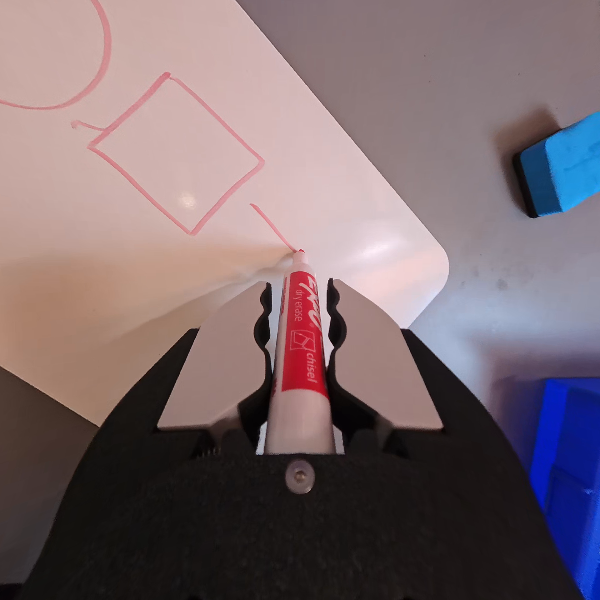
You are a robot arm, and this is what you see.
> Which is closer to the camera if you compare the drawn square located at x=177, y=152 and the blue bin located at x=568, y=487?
The drawn square.
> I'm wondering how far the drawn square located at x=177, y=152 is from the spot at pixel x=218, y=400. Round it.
0.14 m.
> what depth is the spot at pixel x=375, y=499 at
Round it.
0.05 m.
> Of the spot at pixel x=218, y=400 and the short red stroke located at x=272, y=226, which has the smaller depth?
The spot at pixel x=218, y=400.
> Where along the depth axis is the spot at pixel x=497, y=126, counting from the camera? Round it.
0.17 m.
